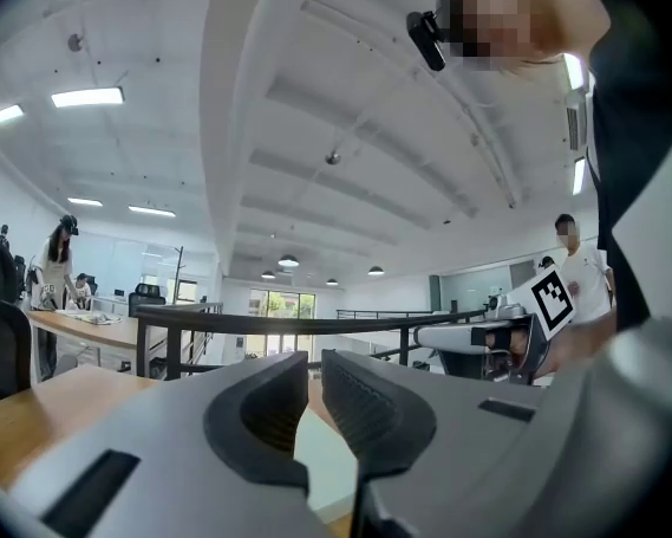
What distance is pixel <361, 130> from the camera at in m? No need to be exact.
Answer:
2.4 m
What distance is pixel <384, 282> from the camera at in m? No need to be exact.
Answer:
7.3 m
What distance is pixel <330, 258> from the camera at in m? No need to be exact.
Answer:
7.7 m
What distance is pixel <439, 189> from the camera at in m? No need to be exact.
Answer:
3.5 m
